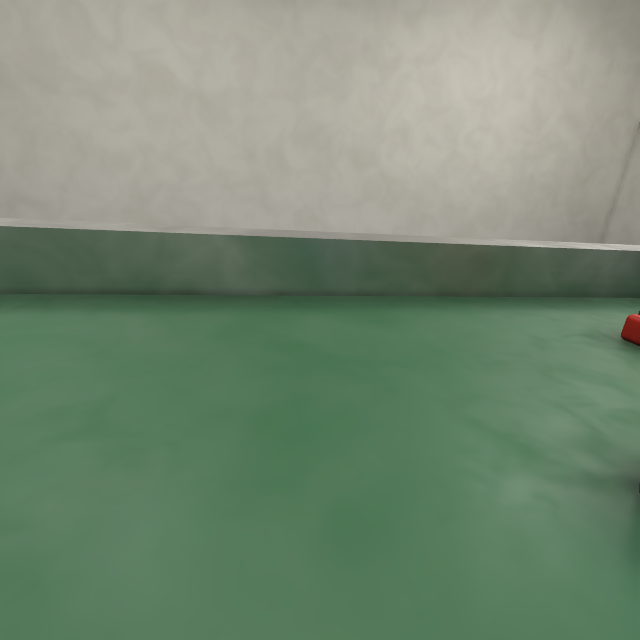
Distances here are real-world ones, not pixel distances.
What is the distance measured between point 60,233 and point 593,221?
21.456 feet

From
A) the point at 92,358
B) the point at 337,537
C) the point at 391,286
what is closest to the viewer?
the point at 337,537

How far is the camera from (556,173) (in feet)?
15.88

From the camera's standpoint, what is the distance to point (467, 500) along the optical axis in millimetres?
117

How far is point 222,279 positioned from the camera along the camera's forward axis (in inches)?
11.94

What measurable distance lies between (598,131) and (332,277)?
243.93 inches

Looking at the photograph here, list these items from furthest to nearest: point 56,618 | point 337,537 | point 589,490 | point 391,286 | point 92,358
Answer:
1. point 391,286
2. point 92,358
3. point 589,490
4. point 337,537
5. point 56,618

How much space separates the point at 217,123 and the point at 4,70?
6.314 feet

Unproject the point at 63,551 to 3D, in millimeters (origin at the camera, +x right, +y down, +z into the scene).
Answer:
(-65, 59, 93)

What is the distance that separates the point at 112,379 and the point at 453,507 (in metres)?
0.15

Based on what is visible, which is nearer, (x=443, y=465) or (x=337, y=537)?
(x=337, y=537)

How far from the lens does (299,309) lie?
28.5 centimetres

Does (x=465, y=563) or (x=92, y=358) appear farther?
(x=92, y=358)

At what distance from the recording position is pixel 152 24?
350.2 cm

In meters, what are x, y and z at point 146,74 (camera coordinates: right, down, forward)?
(-1.718, -2.431, 3.627)

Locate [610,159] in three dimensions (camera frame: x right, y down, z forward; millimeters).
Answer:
(3904, -2157, 4921)

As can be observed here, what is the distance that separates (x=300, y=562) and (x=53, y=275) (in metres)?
0.29

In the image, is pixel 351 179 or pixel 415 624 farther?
pixel 351 179

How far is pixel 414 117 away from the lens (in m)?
4.25

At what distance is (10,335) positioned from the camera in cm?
20.8

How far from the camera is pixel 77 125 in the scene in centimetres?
366.1

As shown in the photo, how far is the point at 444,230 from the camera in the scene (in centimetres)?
481.2

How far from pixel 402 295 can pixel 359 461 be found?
23.1 centimetres
